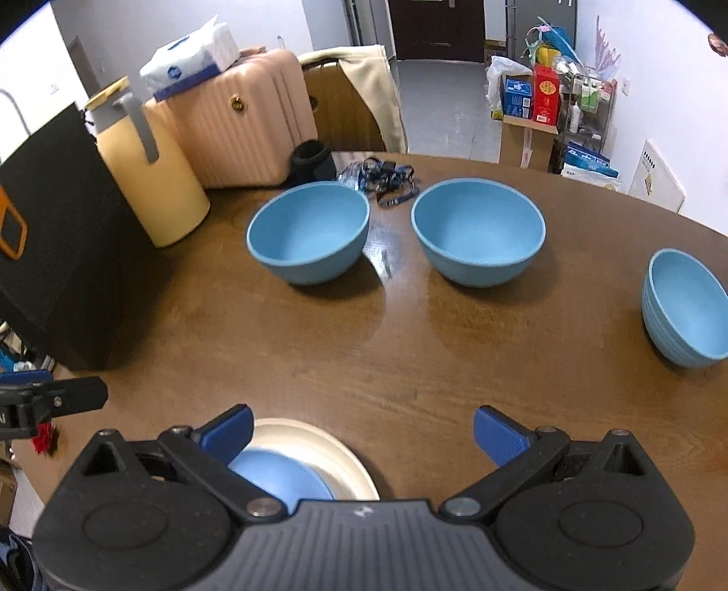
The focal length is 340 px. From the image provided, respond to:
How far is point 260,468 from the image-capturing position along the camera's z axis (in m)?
0.282

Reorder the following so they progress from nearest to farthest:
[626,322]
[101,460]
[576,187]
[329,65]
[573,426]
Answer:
[101,460] → [573,426] → [626,322] → [576,187] → [329,65]

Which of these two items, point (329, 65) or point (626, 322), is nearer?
point (626, 322)

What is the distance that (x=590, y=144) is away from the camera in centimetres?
142.7

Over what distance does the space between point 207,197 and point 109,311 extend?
31.2 centimetres

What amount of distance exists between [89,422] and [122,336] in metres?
0.148

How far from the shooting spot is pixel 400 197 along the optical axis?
19.14 inches

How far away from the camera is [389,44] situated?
126.06 inches

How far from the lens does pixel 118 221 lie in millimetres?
425

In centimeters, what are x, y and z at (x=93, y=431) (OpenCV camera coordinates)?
(-38.7, 14.1, 35.3)

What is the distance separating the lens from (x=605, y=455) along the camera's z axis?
68mm

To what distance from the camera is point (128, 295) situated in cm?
47.3

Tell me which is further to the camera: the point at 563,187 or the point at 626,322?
the point at 563,187

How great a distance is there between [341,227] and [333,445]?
0.280 m

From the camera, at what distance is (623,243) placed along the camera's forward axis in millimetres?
388

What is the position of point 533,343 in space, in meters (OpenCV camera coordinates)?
(0.182, 0.012, 0.334)

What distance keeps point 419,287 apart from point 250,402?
23.3cm

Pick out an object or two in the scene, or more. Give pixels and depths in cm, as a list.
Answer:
- cream plate (328, 447): 28.5 cm
- blue plate (280, 474): 27.7 cm
- tangled blue lanyard (386, 179): 49.5 cm
- pink suitcase (245, 127): 44.7 cm
- yellow jug (150, 177): 42.4 cm
